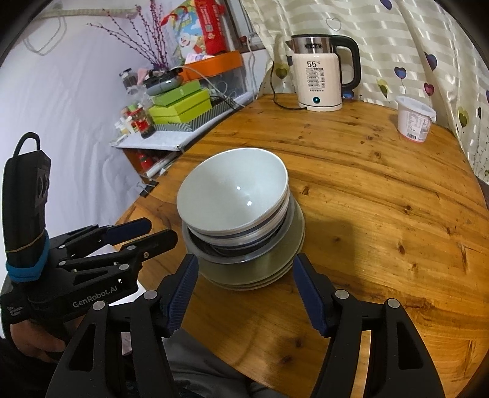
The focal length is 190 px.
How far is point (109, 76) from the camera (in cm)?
67.9
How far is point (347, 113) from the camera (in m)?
0.43
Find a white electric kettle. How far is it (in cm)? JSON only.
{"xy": [320, 87], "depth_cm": 41.0}
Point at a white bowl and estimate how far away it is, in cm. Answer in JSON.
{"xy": [233, 191], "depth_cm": 22.0}
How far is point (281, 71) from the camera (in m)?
0.61
